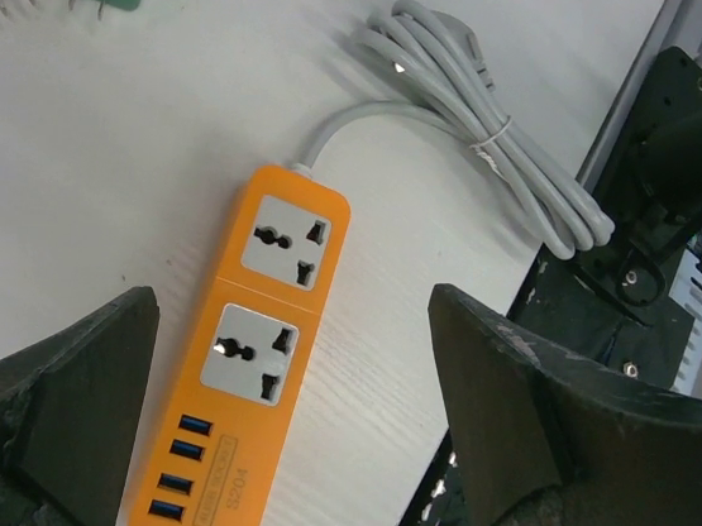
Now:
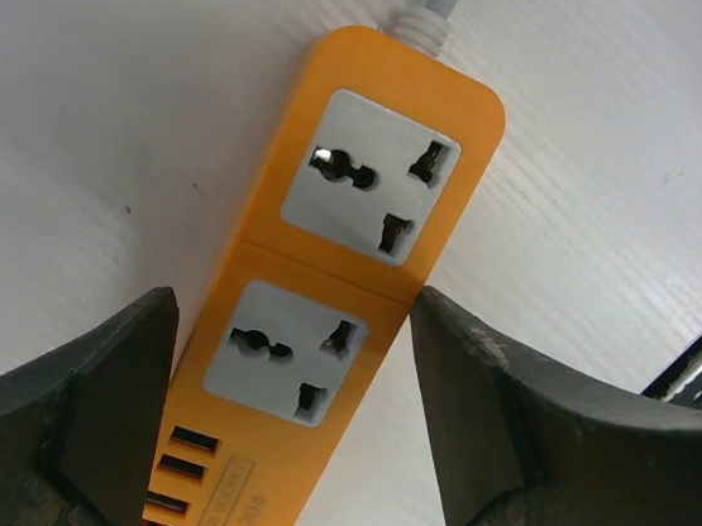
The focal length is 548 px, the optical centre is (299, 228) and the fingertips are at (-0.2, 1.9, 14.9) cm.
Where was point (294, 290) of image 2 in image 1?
[252, 309]
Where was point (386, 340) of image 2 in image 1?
[310, 340]
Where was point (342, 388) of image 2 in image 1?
[288, 375]
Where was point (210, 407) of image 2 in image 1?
[205, 397]
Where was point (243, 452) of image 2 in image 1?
[229, 431]
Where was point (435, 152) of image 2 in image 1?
[318, 227]
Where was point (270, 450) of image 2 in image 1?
[247, 428]
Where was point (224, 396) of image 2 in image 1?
[215, 387]
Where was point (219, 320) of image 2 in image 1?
[208, 331]
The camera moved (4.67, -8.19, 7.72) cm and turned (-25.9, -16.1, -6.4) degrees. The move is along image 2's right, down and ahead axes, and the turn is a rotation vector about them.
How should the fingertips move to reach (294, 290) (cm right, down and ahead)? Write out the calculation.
Match in image 1: (252, 309)
Lens distortion: small
With the camera's turn undone = (252, 309) rotated by (25.9, 16.1, 6.4) degrees = (417, 56)
Disparity in y = 56 - 290 = -234 px
Pixels from centre = 56 - 228 = -172 px
Depth = (focal length · move down - pixels from centre · move ahead) / disparity = (548 · (-8.19) - (-172) · 7.72) / (-234) = (-4488.12 - (-1327.84)) / (-234) = -3160.28 / (-234) = 13.5 cm
Right of the camera = (x - centre x) · depth / focal length = (294 - 299) · 13.5 / 548 = -0.1 cm
Down from the camera = (y - centre y) · depth / focal length = (290 - 228) · 13.5 / 548 = 1.5 cm
Offset = (right, down, depth) - fingertips = (-0.1, 1.5, 13.5) - (-0.2, 1.9, 14.9) = (0.1, -0.4, -1.4) cm
If I closed now, would that point be between the fingertips? maybe
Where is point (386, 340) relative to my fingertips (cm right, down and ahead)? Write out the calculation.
Match in image 1: (310, 340)
Lens distortion: small
With the camera's turn undone = (310, 340) rotated by (25.9, 16.1, 6.4) degrees = (474, 96)
Disparity in y = 96 - 340 = -244 px
Pixels from centre = 96 - 228 = -132 px
Depth = (focal length · move down - pixels from centre · move ahead) / disparity = (548 · (-8.19) - (-132) · 7.72) / (-244) = (-4488.12 - (-1019.04)) / (-244) = -3469.08 / (-244) = 14.2 cm
Right of the camera = (x - centre x) · depth / focal length = (386 - 299) · 14.2 / 548 = 2.3 cm
Down from the camera = (y - centre y) · depth / focal length = (340 - 228) · 14.2 / 548 = 2.9 cm
Offset = (right, down, depth) - fingertips = (2.3, 2.9, 14.2) - (-0.2, 1.9, 14.9) = (2.5, 1.0, -0.7) cm
If I closed now, would that point be between the fingertips? maybe
